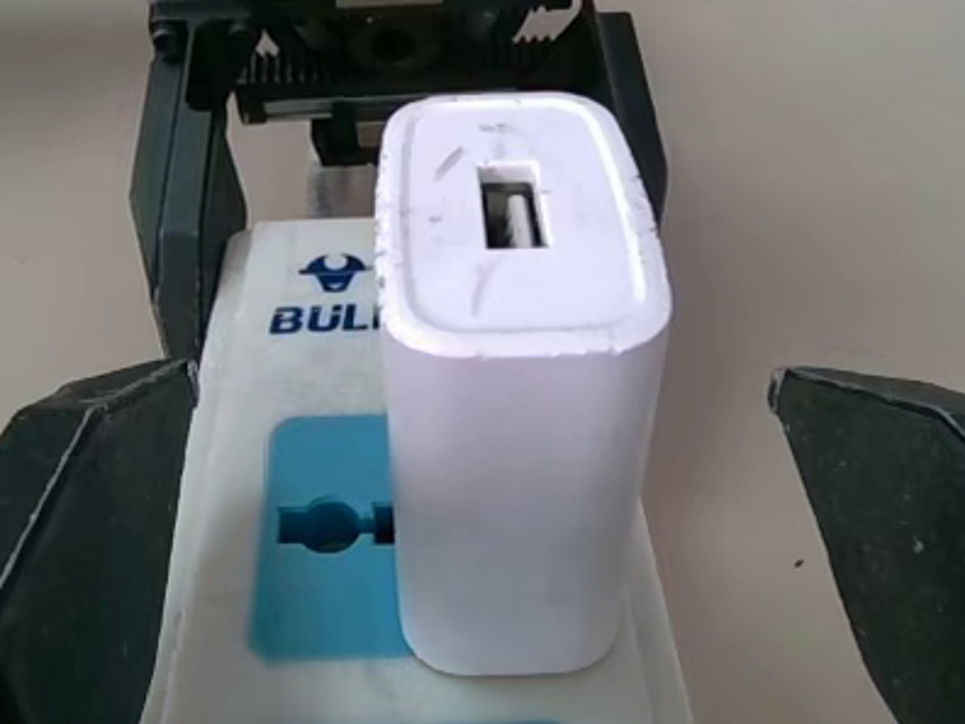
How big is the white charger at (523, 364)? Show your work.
True span ≈ 6.5 cm
Endpoints: (523, 96), (523, 674)
Span in the image = 674 − 96 = 578 px
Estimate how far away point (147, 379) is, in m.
0.090
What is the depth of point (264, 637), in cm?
10.2
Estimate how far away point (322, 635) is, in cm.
10.3
